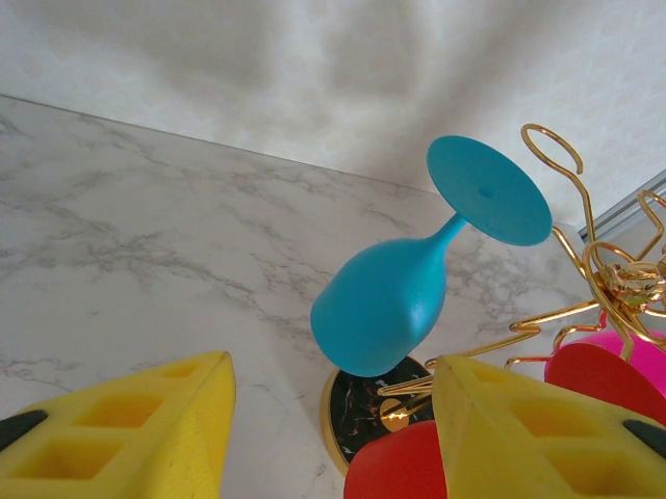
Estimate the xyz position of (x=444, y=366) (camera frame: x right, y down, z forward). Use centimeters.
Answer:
(2.4, 2.5, 8.6)

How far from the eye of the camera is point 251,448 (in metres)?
0.380

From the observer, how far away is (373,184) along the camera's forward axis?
2.230 ft

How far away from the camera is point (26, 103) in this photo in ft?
1.641

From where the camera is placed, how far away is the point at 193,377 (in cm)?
7.7

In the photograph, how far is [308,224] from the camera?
57.1cm

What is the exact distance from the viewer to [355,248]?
0.580m

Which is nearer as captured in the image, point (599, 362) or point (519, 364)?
point (599, 362)

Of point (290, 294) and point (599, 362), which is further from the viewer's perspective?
point (290, 294)

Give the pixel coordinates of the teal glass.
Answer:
[390,301]

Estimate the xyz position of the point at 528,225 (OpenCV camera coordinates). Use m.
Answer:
(0.099, -0.011, 0.204)

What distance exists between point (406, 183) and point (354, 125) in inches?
6.51

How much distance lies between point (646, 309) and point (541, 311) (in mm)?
462

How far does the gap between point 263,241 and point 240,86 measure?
0.655 ft

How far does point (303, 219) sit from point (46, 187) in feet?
1.001

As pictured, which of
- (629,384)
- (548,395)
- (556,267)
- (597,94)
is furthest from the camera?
(556,267)

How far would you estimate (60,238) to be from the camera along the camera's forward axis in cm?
42.1

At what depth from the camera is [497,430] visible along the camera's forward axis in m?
0.061
